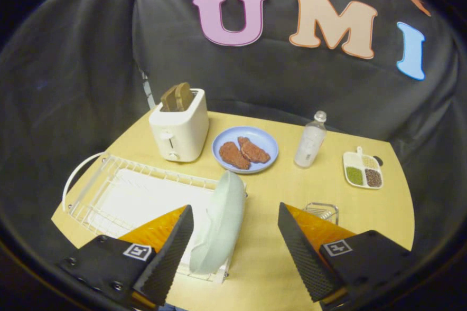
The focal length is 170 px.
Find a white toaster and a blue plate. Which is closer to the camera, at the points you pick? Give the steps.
White toaster: pixel (180, 127), depth ≈ 41.6 cm
Blue plate: pixel (260, 138), depth ≈ 58.6 cm
Depths: 41.6 < 58.6
Closer: white toaster
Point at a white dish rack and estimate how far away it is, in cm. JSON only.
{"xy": [142, 190], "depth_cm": 40.4}
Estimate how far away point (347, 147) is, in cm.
55.7
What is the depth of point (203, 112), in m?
0.54
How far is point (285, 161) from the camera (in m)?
0.51
